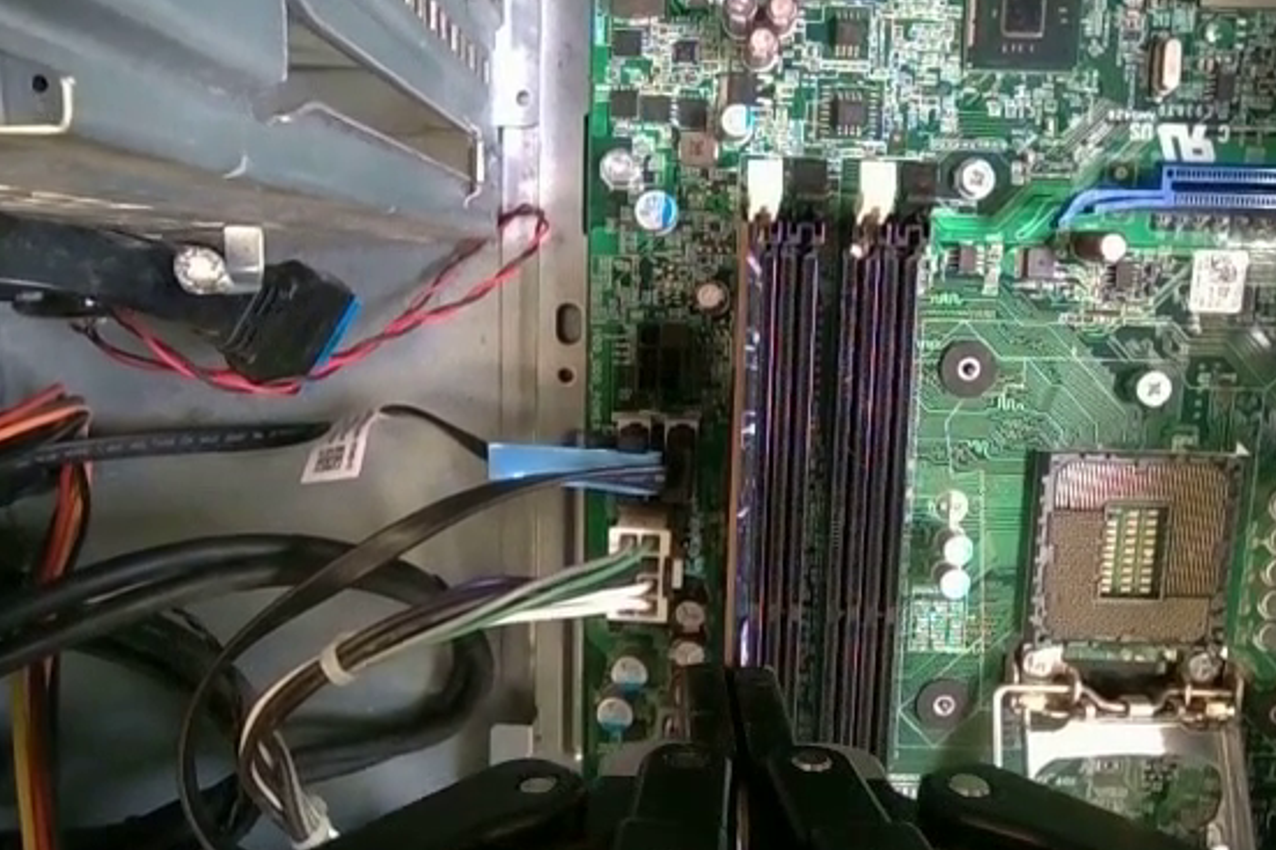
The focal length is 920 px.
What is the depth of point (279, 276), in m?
0.156
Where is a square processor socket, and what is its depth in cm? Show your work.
Pixel: (1133, 554)
Edges: (1037, 546), (1229, 551)
Size in the image = sqrt((1229 - 1037)^2 + (551 - 546)^2) = 192 px
Real size: about 4.2 cm
Depth = focal length * real size / size in the image = 920 * 4.2 / 192 = 20.1 cm
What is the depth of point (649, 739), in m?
0.200
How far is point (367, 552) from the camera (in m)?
0.162
